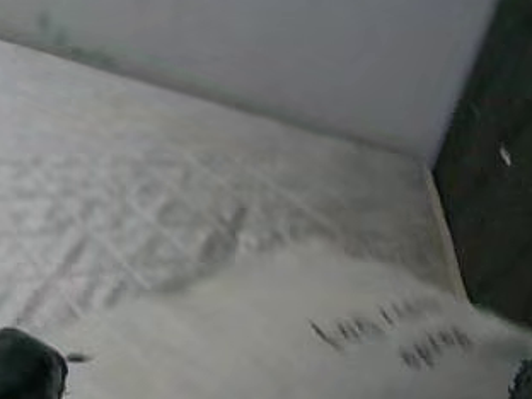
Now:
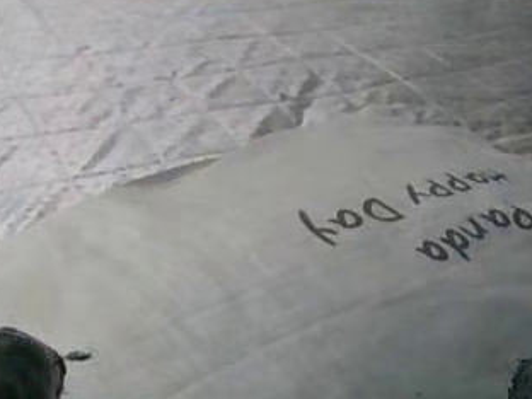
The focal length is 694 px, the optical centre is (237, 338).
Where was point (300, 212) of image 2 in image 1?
[312, 323]
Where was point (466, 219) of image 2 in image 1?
[426, 337]
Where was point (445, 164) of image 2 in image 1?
[399, 293]
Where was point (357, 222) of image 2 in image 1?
[354, 334]
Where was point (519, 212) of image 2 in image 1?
[459, 334]
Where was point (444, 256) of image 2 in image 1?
[418, 364]
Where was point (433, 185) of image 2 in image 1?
[397, 309]
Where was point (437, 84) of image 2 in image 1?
[342, 220]
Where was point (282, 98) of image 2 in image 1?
[220, 221]
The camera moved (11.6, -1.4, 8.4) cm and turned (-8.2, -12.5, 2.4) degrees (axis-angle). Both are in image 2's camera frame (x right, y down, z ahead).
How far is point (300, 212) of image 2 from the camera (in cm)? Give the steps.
In image 1: (312, 323)
Lens distortion: small
With the camera's turn undone = (312, 323) rotated by (8.2, 12.5, -2.4) degrees = (471, 212)
Parallax in x = 471 - 300 = 171 px
Pixels from centre = 471 - 237 = 234 px
Depth = (focal length · move right - pixels from centre · move ahead) / parallax = (694 · 11.6 - 234 · 8.4) / 171 = (8050.4 - 1965.6) / 171 = 6084.8 / 171 = 35.6 cm
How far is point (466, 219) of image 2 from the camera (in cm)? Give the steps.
In image 1: (426, 337)
Lens distortion: small
With the camera's turn undone = (426, 337) rotated by (8.2, 12.5, -2.4) degrees = (603, 220)
Parallax in x = 603 - 466 = 137 px
Pixels from centre = 603 - 237 = 366 px
Depth = (focal length · move right - pixels from centre · move ahead) / parallax = (694 · 11.6 - 366 · 8.4) / 137 = (8050.4 - 3074.4) / 137 = 4976 / 137 = 36.3 cm
